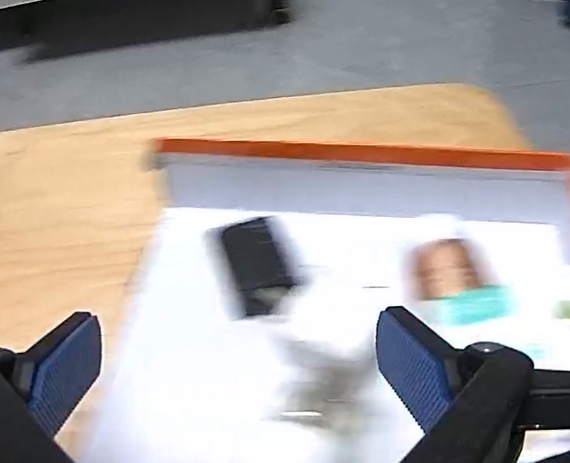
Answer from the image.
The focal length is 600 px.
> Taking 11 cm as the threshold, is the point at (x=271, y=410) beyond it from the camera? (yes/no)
yes
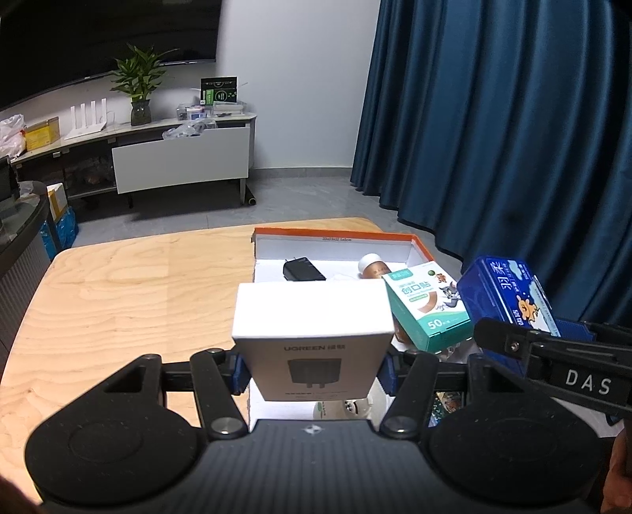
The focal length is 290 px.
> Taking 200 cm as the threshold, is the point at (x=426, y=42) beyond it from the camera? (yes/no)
no
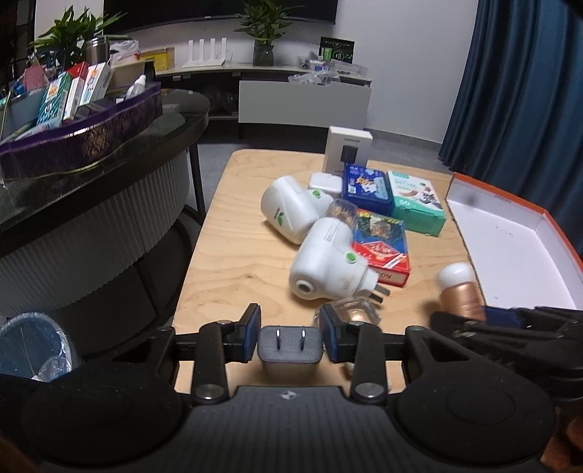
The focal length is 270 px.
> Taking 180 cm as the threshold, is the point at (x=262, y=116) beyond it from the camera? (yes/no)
no
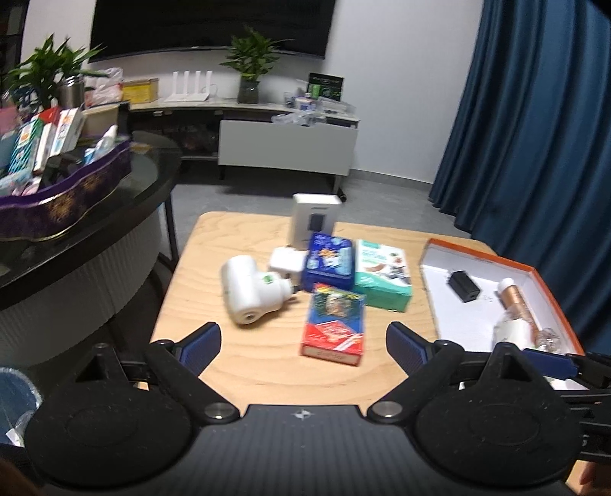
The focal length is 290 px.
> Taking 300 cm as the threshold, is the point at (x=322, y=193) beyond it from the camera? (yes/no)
no
